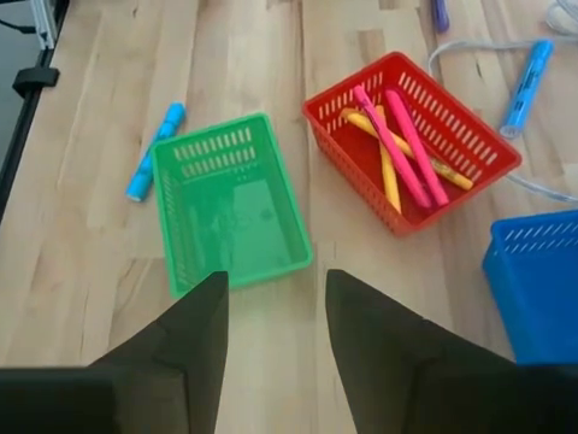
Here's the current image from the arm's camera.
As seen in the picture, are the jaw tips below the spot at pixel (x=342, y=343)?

No.

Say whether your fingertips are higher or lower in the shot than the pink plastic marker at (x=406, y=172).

The fingertips are lower in the shot.

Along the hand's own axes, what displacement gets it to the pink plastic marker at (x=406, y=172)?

It's 13.6cm right, 2.7cm down and 24.6cm forward.

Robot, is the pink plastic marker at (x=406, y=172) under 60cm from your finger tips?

yes

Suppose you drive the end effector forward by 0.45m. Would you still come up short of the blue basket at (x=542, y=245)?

no

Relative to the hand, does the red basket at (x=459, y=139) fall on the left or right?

That's right.

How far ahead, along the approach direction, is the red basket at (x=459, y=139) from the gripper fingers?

Estimated 25.6cm.

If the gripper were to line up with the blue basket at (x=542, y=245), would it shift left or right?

right

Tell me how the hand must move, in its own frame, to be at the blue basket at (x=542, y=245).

Shift 23.3cm right, 7.4cm down and 19.1cm forward.

